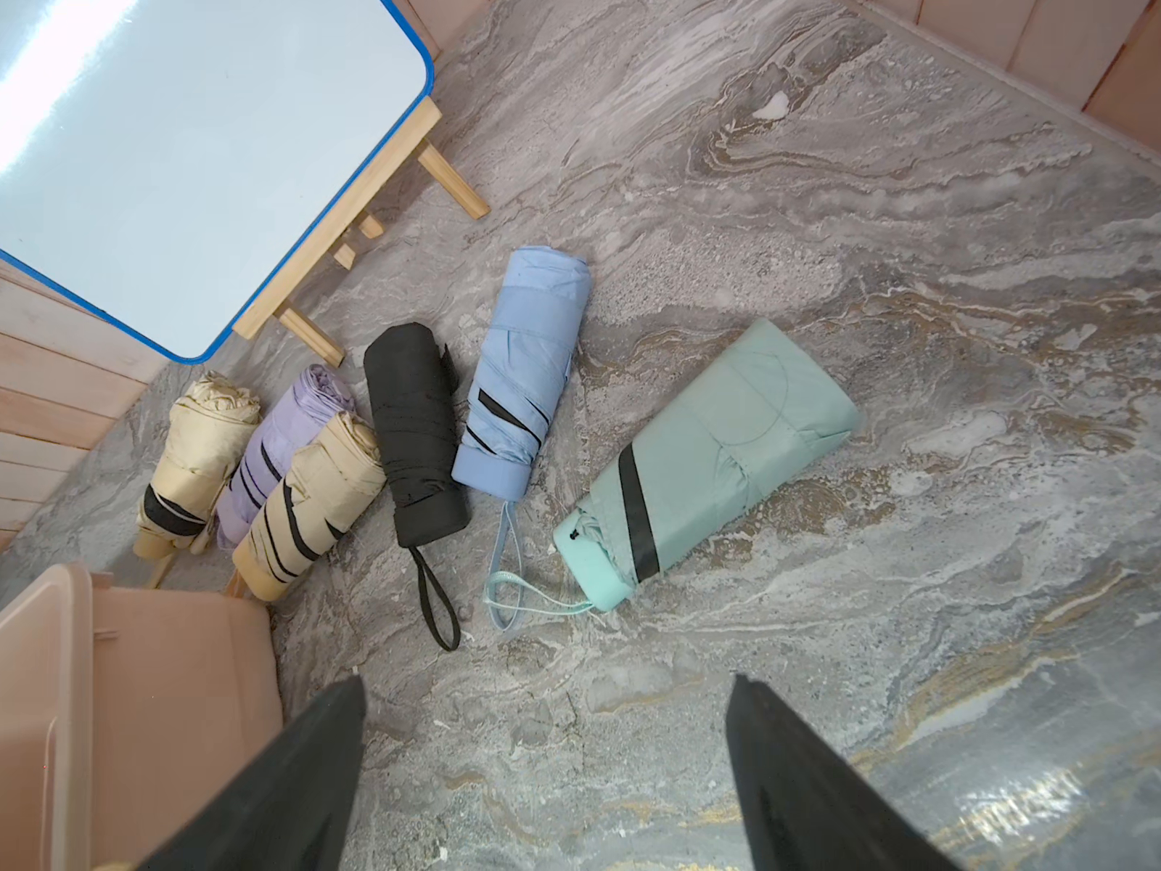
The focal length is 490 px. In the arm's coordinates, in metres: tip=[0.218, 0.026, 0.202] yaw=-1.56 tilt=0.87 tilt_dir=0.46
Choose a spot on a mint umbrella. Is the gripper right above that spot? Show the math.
Mint umbrella: at (710, 459)
Spot straight below the gripper: (719, 633)
Offset right in the picture ≈ 0.008 m
Offset up in the picture ≈ 0.080 m
Picture right, in the arm's axes = (cos(yaw), sin(yaw)) = (cos(-1.56), sin(-1.56)) = (0.011, -1.000)
Picture up, in the arm's axes = (-sin(yaw), cos(yaw)) = (1.000, 0.011)
Move = offset right · picture right + offset up · picture up = 0.008 · (0.011, -1.000) + 0.080 · (1.000, 0.011) = (0.080, -0.007) m
Target = tip + move = (0.218, 0.026) + (0.080, -0.007) = (0.298, 0.019) m
Distance to move = √(0.080² + (-0.007)²) = 0.080 m
Lined up (within 0.02 m)? 0.080 ≥ 0.02, so no
